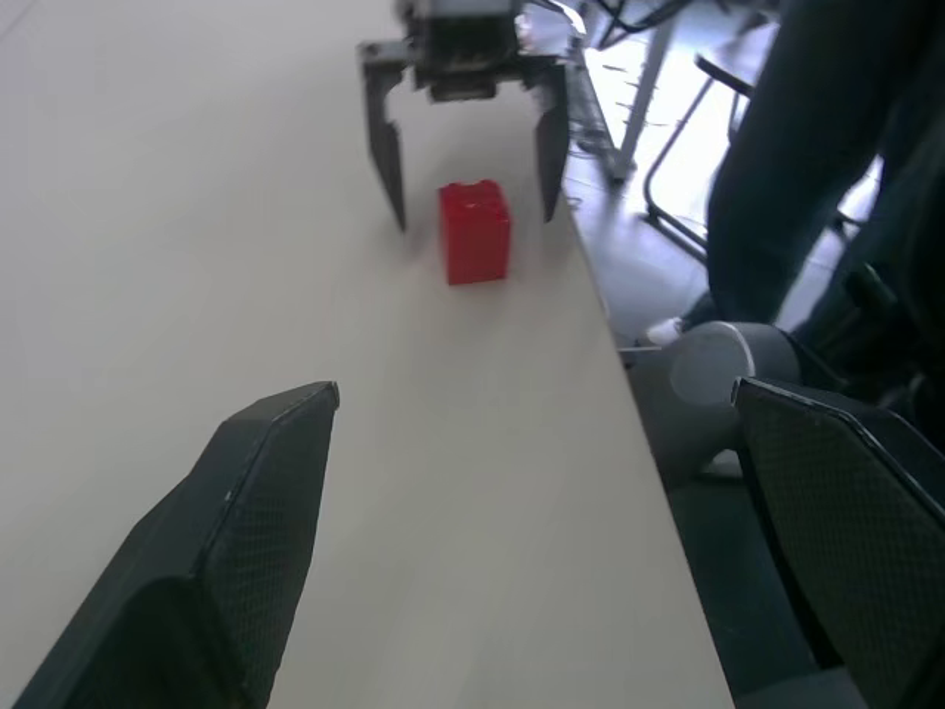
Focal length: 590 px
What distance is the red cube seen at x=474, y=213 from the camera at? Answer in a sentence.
The camera sees the red cube seen at x=474, y=213 at a depth of 27.8 cm.
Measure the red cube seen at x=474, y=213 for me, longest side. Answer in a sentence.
A ruler laid along the red cube seen at x=474, y=213 would read about 4.8 cm.
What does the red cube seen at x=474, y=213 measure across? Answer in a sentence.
The physical width of the red cube seen at x=474, y=213 comes out to 3.3 cm.
